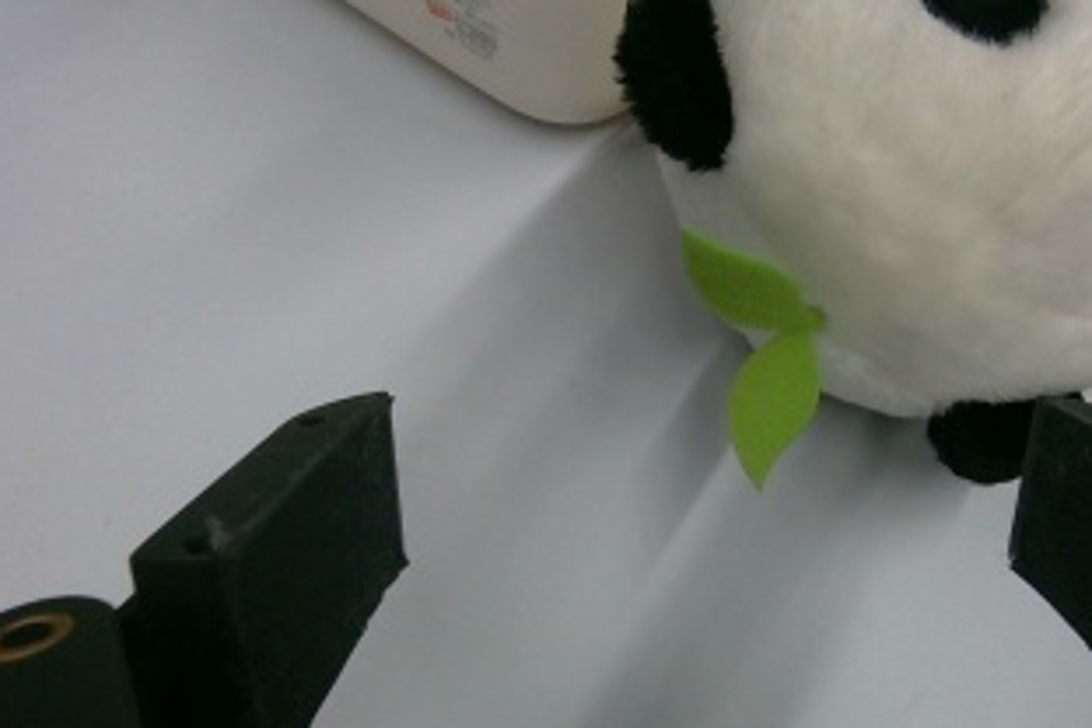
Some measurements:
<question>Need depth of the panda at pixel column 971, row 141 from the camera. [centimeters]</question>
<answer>12.8</answer>
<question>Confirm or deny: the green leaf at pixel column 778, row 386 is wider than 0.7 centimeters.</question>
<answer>Yes.</answer>
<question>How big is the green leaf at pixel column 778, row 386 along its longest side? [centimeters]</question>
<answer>2.8</answer>
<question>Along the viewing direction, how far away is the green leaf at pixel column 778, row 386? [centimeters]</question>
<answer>15.8</answer>
